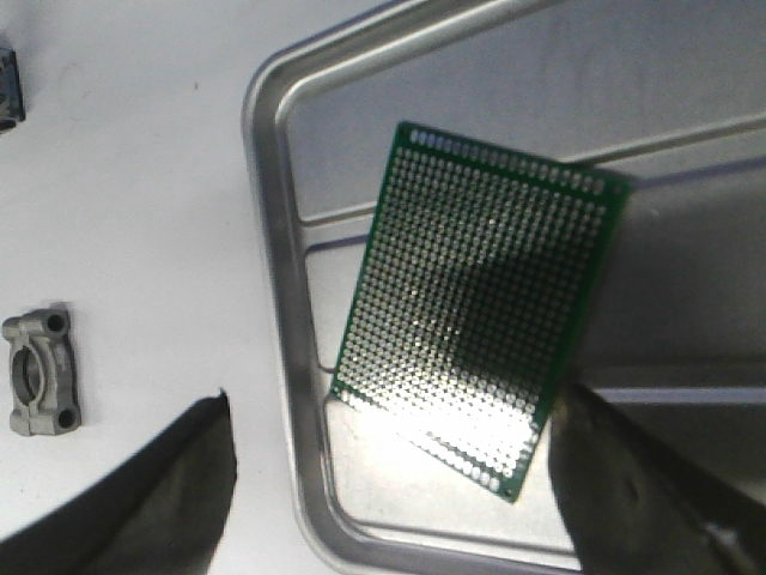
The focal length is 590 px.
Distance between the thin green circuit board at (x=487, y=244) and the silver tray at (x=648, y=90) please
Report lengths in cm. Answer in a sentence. The real-world distance between the thin green circuit board at (x=487, y=244) and the silver tray at (x=648, y=90) is approximately 4.6 cm.
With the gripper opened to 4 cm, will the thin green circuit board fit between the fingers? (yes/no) no
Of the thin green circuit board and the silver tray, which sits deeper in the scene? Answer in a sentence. Between the thin green circuit board and the silver tray, the object deeper in the scene is the thin green circuit board.
